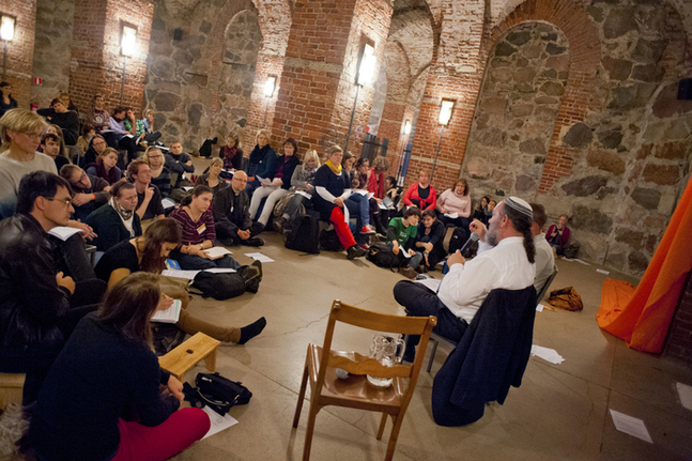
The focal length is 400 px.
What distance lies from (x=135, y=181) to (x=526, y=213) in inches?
151

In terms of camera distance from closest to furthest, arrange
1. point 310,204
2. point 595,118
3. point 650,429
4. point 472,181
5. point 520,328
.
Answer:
point 520,328 → point 650,429 → point 310,204 → point 595,118 → point 472,181

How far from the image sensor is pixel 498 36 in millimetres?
9258

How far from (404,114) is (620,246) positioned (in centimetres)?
727

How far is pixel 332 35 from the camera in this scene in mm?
6570

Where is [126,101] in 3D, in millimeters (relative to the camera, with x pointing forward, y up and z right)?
(9984, 3198, -5418)

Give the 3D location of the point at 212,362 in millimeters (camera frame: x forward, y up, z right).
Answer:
(2605, -848, -862)

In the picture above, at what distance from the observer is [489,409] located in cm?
301

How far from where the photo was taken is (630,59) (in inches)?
323

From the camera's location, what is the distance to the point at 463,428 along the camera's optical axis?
2.71m

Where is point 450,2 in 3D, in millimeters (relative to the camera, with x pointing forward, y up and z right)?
(8648, 4877, 2244)

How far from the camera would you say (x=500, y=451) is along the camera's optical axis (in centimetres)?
254

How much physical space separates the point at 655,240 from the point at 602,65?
3721 mm

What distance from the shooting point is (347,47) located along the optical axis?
651 cm

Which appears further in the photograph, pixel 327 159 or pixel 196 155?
pixel 196 155

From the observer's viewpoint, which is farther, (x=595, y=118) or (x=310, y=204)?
(x=595, y=118)

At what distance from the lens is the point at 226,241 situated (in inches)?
207

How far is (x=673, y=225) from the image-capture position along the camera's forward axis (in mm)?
4562

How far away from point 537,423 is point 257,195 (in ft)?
15.9

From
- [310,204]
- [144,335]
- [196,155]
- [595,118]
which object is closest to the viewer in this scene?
[144,335]

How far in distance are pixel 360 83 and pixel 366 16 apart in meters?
1.05

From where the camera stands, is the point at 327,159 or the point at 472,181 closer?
the point at 327,159

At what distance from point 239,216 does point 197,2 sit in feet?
31.6
